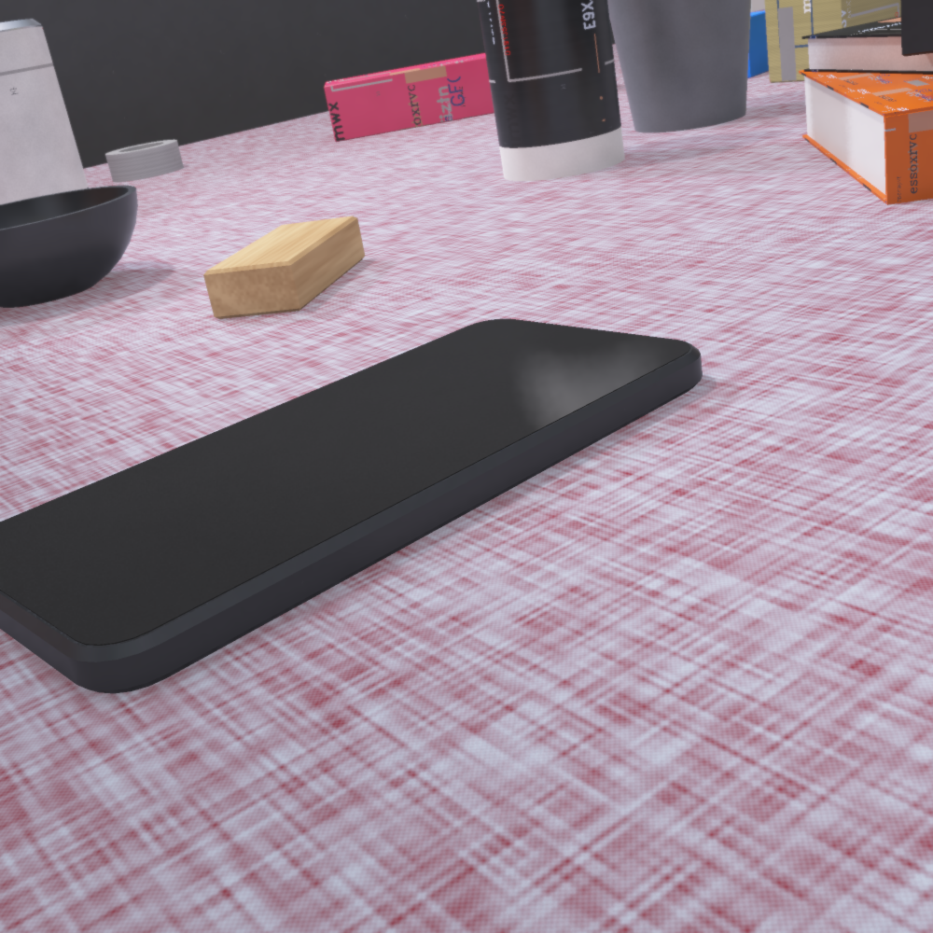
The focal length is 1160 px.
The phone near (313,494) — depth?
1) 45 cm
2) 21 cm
2)
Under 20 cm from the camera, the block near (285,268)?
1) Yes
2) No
2)
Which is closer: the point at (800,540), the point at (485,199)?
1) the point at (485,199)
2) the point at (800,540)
2)
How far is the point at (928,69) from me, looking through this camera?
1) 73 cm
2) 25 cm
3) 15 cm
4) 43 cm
4)
